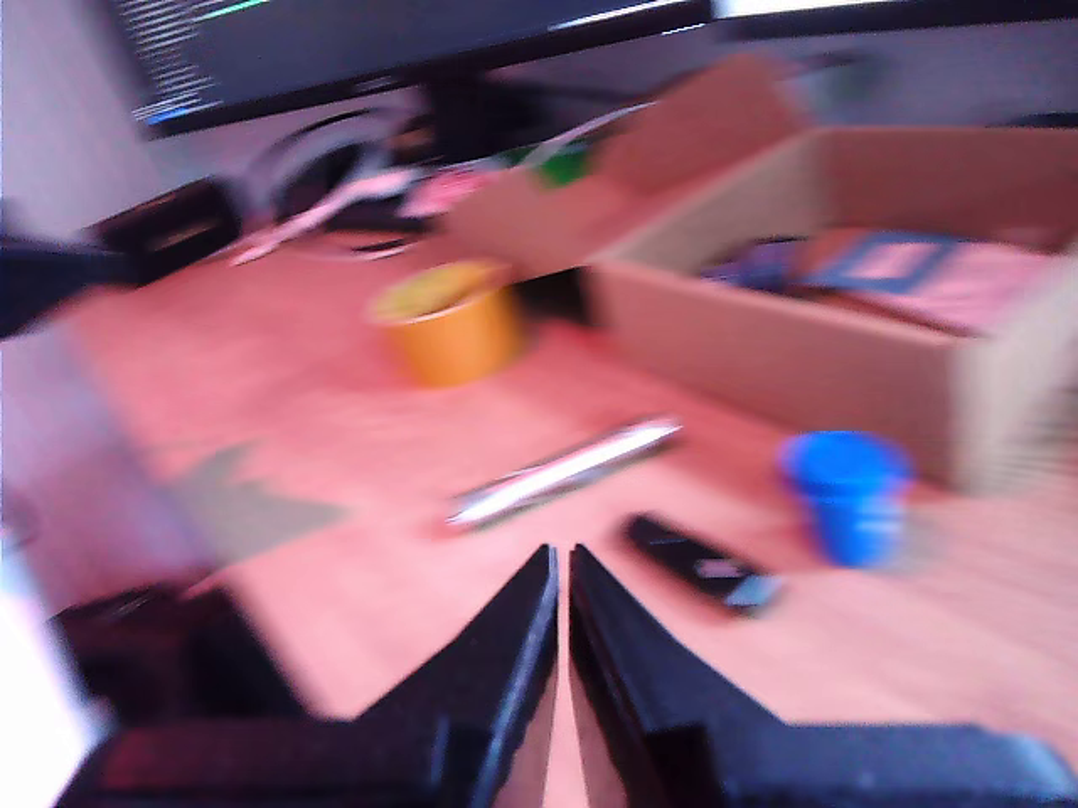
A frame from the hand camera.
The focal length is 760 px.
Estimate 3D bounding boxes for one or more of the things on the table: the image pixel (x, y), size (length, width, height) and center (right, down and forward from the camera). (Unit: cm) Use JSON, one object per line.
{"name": "blue plastic cup", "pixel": [851, 485], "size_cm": [6.4, 3.3, 4.3], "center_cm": [12.3, 3.0, 28.0]}

